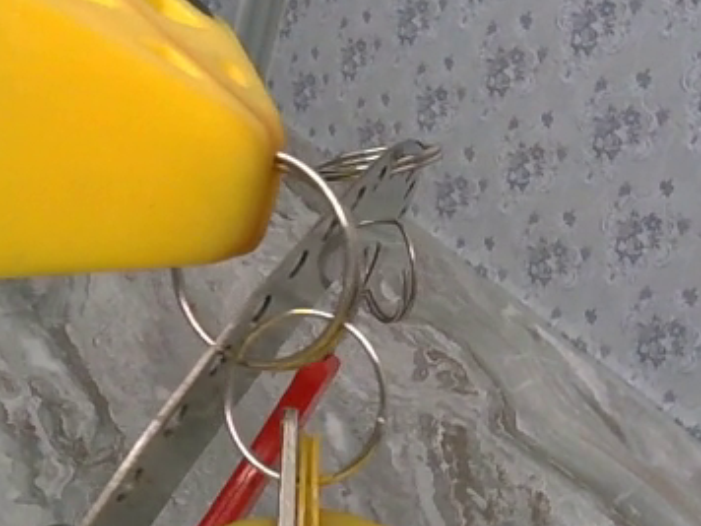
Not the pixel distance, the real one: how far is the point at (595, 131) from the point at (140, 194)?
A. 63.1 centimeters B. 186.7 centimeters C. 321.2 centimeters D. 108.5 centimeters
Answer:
A
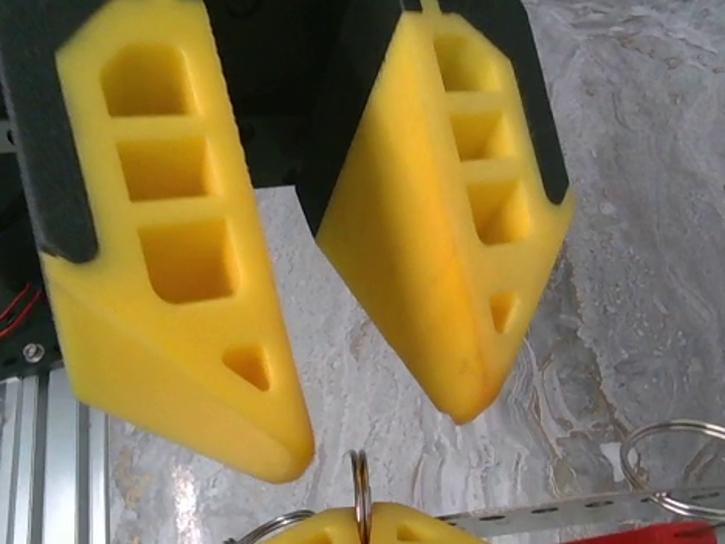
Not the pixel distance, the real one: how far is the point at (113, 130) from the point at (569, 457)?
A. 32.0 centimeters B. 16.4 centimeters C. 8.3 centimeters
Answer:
A
